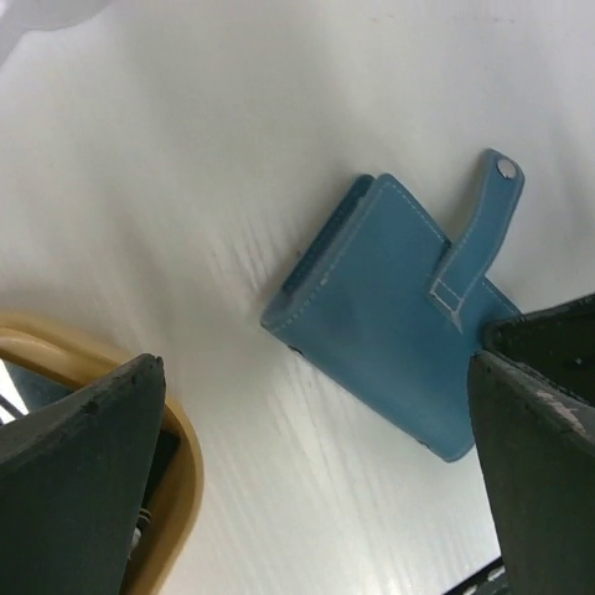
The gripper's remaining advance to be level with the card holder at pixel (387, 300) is 0.048 m.
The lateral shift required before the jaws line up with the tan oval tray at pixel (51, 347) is 0.086 m to the left.
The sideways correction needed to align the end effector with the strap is 0.061 m to the right.
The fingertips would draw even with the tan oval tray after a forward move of 0.019 m.
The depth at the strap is 0.213 m.
